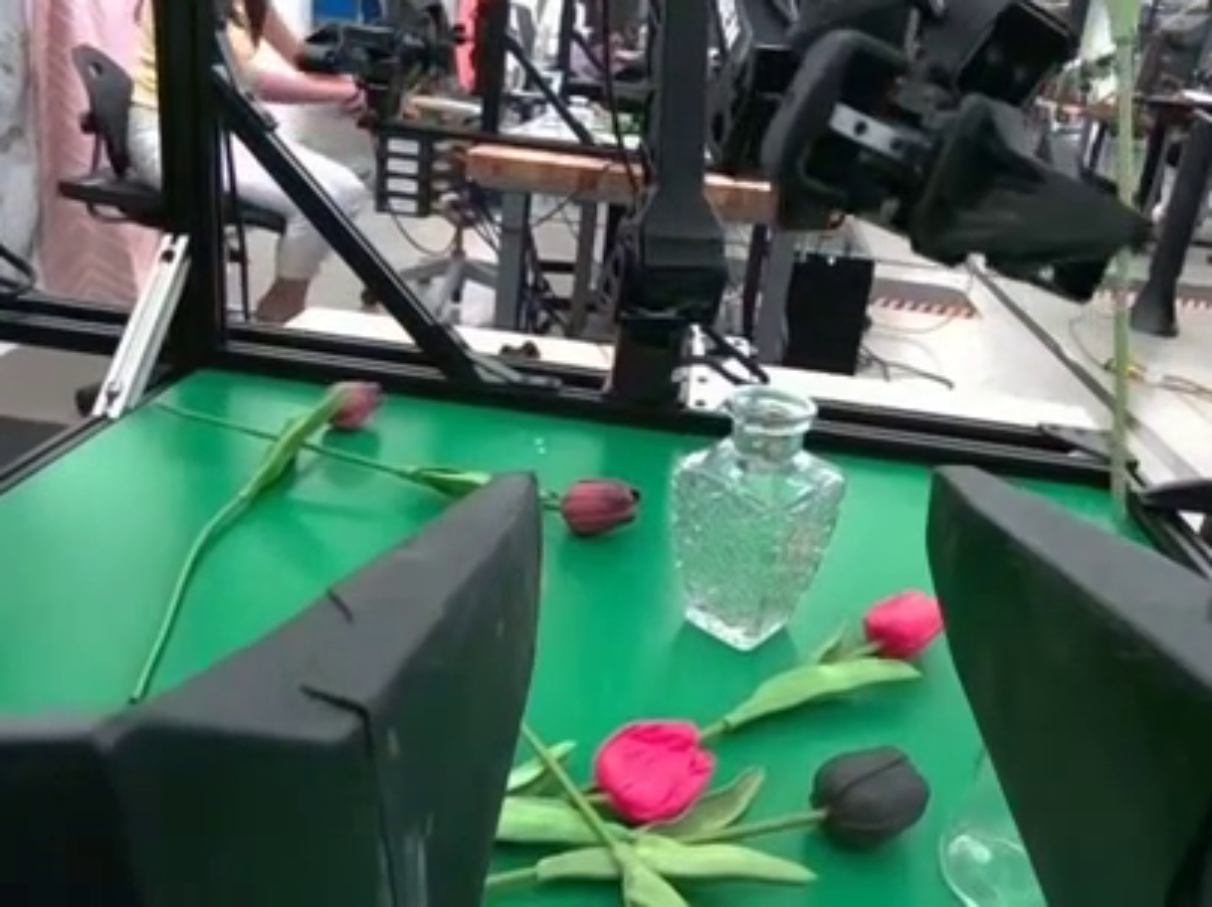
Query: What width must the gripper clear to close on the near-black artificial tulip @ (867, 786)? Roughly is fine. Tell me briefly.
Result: I'd estimate 4 cm.
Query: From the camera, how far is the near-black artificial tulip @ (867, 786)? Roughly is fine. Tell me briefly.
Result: 37 cm, roughly.
